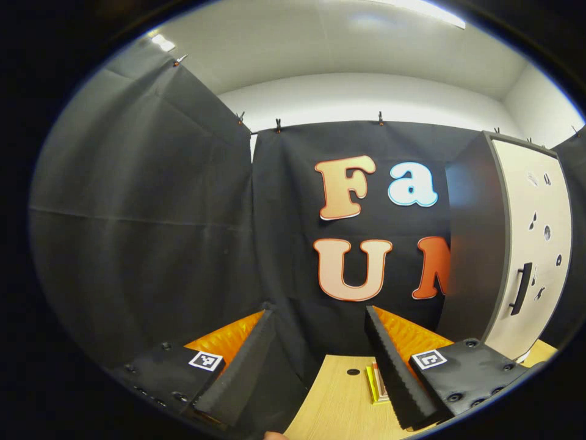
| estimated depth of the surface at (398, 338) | 8.3 centimeters. |
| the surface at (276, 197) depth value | 89.6 centimeters. |
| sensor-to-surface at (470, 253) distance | 36.8 centimeters. |
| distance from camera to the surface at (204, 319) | 48.5 centimeters. |
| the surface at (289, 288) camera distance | 84.5 centimeters. |
